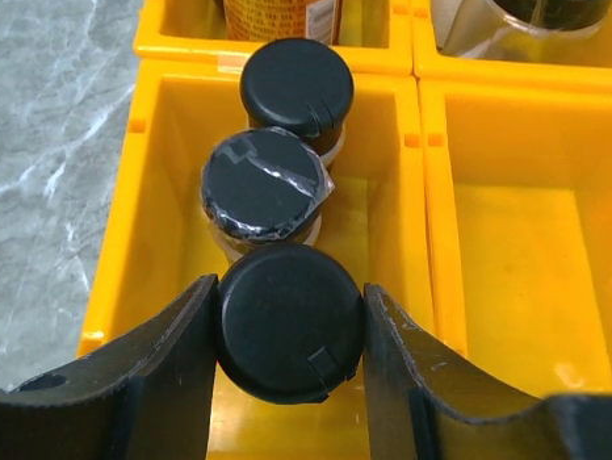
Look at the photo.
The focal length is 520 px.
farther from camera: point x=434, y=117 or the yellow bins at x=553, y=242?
the yellow bins at x=553, y=242
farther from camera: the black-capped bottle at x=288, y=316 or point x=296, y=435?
point x=296, y=435
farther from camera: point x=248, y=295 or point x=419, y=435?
point x=248, y=295
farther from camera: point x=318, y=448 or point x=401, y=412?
point x=318, y=448
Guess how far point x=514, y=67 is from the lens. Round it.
9 inches
